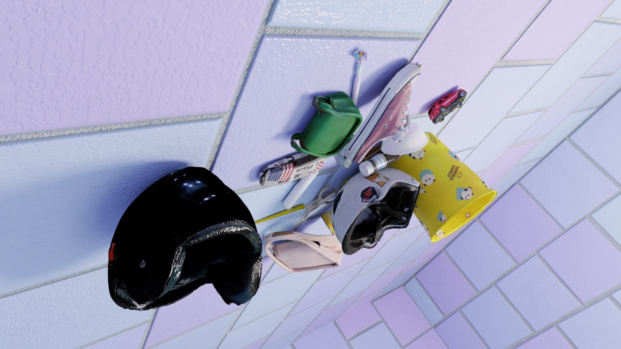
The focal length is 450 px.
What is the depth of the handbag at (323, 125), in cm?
88.7
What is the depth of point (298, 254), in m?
1.242
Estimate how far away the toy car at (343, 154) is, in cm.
102.3
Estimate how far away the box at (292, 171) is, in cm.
97.7
